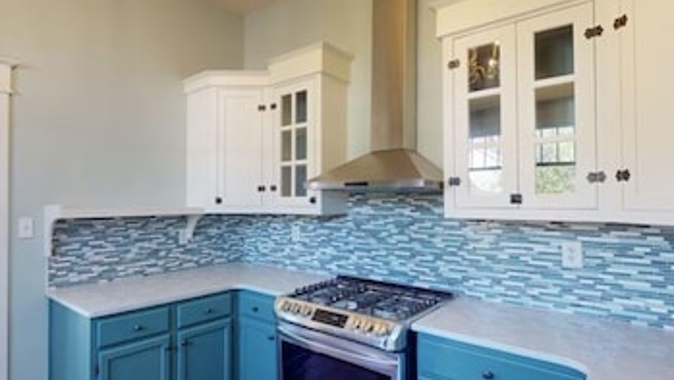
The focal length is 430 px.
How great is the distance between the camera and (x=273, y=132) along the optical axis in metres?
2.95

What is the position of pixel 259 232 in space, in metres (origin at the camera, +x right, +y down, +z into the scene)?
(-0.67, 0.35, 3.43)

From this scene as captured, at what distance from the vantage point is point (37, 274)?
7.36 feet

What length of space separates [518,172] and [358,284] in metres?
1.11

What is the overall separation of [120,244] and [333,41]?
2062 mm

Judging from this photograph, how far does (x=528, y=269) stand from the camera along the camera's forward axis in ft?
7.53

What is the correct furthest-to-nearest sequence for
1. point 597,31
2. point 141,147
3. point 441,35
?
point 141,147 > point 441,35 > point 597,31

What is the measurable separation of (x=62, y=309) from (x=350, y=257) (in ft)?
5.86

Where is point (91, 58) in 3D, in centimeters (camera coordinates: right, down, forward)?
(-159, -84, 252)

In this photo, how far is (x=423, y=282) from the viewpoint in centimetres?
260

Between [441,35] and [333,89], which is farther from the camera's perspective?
[333,89]

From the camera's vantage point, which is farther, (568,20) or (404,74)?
(404,74)

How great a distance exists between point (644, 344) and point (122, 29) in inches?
127

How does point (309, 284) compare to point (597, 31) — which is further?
point (309, 284)

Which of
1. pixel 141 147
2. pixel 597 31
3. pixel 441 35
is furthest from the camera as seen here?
pixel 141 147

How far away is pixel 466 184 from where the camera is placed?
7.30 ft

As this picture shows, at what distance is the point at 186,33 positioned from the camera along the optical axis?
3.14 metres

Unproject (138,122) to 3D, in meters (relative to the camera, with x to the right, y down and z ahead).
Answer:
(-1.42, -0.47, 2.81)

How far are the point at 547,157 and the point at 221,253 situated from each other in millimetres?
2418

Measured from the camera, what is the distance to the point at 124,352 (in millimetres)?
2101

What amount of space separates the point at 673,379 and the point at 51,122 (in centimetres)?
304

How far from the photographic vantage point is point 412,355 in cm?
201

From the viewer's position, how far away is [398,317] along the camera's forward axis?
2.03 metres
